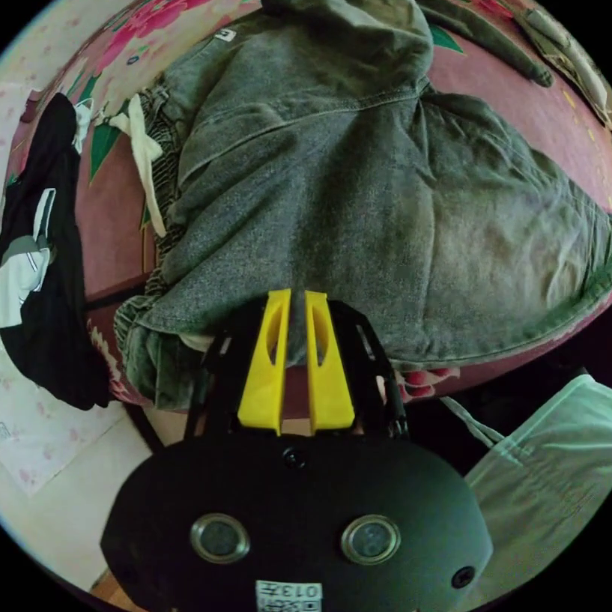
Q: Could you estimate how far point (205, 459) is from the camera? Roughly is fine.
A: 45 mm
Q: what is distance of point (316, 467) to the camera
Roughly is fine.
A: 46 mm
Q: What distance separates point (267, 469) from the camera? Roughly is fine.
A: 46 mm
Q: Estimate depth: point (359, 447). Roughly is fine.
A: 51 mm
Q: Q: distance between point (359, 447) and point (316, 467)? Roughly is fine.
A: 13 mm
